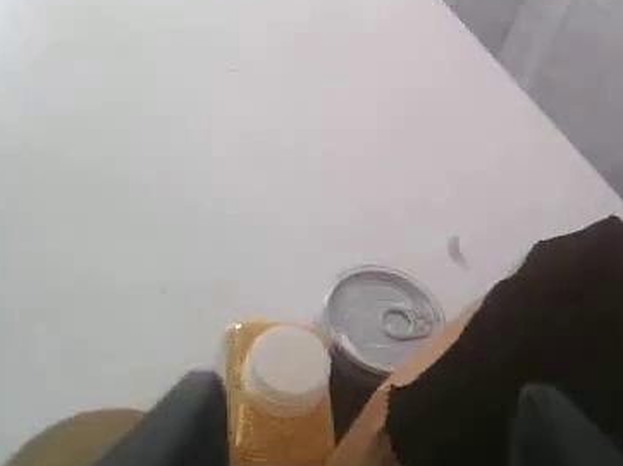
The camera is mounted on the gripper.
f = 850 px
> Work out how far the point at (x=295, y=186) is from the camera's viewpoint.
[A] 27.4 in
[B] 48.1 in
A
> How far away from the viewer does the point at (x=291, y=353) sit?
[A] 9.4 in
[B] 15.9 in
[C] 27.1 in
B
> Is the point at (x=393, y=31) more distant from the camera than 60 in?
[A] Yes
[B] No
B
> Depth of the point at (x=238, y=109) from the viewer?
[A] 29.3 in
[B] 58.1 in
A
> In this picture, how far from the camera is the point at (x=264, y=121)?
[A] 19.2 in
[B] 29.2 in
B
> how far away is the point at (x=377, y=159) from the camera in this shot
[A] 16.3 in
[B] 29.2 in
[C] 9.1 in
B
